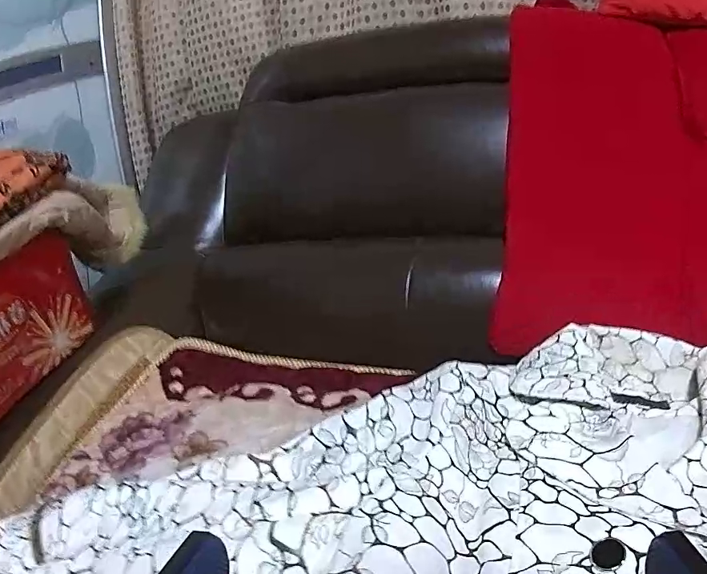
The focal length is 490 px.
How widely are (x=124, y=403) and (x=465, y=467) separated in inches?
17.95

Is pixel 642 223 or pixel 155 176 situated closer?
pixel 642 223

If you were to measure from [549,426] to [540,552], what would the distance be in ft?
0.411

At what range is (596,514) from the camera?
0.282 m

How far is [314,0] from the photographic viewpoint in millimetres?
860

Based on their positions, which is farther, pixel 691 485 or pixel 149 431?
pixel 149 431

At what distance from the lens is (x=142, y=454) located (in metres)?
0.481

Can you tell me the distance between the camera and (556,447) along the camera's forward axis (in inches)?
13.62

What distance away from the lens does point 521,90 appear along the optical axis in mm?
588

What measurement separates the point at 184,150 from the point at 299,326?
1.698ft

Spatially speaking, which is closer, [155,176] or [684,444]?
[684,444]

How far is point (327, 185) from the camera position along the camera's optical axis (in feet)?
2.330

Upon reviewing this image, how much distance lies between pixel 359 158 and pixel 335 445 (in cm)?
43.0

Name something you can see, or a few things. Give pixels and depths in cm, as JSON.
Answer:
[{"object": "coat", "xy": [476, 547], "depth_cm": 28.1}, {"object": "sofa", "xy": [355, 179], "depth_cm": 68.9}, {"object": "floral blanket", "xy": [155, 419], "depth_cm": 54.7}]

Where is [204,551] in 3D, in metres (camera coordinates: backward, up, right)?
(-0.094, -0.056, -0.035)

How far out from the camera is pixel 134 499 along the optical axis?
366 millimetres

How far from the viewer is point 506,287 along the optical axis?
0.537m

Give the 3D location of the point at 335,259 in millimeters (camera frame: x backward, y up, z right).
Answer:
(-659, 37, -24)
